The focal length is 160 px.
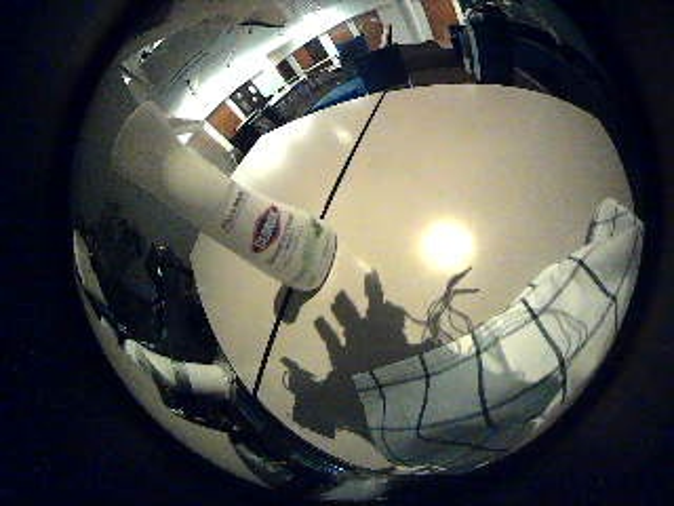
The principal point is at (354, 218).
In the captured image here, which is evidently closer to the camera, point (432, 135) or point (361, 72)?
point (432, 135)

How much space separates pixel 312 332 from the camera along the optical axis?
0.567 ft

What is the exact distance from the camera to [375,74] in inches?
44.32

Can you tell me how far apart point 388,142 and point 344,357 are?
13.96 inches

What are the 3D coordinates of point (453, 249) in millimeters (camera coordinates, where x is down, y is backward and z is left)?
(40, -157, -110)

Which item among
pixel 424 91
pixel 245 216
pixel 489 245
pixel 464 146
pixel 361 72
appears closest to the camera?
pixel 245 216

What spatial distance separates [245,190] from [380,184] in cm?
19.1

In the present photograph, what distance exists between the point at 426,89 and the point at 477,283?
505 millimetres

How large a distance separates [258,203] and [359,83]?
1998 millimetres

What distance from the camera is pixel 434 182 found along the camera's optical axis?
211 millimetres

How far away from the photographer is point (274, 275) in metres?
0.152

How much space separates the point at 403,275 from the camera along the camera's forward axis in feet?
0.554

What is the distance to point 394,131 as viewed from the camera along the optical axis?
1.007 ft

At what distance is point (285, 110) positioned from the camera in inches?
129.93

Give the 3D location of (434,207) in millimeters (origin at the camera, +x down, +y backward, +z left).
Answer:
(-8, -192, -103)

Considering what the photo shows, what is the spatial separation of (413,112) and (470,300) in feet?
1.246

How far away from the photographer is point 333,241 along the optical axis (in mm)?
223

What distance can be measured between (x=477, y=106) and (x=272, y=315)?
1.886 ft

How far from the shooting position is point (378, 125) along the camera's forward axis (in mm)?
345

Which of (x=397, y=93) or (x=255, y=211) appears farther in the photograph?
(x=397, y=93)

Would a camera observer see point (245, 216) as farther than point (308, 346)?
No

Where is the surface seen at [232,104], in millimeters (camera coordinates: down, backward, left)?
(-3426, -3442, 3861)

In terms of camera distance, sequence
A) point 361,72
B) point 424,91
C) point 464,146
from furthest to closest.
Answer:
point 361,72
point 424,91
point 464,146
